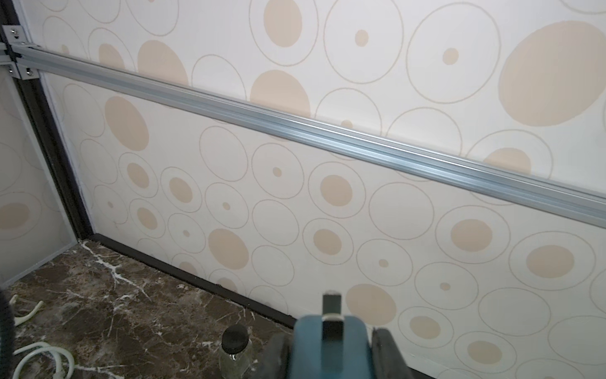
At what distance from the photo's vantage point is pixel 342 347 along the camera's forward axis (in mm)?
83

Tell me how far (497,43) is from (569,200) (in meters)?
0.199

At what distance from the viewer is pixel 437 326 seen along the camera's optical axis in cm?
51.6

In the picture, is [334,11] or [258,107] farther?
[258,107]

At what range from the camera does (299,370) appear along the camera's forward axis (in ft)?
0.259

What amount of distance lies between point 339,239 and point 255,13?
1.200ft

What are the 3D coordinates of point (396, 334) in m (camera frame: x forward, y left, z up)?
(0.569, -0.197, -0.281)

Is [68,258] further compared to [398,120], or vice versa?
[68,258]

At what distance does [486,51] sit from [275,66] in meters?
0.277

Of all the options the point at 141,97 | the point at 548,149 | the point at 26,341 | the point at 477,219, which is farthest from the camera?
the point at 26,341

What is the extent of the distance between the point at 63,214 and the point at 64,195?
0.208 ft

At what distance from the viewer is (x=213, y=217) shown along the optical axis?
0.631 meters

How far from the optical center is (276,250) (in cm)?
60.4

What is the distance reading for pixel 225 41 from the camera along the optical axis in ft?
1.414

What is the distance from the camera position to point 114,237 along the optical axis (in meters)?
0.814

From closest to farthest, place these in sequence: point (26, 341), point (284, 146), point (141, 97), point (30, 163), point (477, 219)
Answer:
point (477, 219)
point (284, 146)
point (141, 97)
point (26, 341)
point (30, 163)

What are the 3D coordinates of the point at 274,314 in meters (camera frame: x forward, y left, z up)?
(0.656, 0.062, -0.268)

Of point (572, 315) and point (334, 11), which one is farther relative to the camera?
point (572, 315)

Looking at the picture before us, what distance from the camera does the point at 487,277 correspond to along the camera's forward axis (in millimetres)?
429

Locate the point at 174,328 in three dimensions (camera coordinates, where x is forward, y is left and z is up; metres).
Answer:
(0.603, 0.257, -0.264)

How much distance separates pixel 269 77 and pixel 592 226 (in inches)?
19.23

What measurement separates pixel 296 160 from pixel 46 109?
58.0 cm

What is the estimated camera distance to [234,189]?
1.878ft
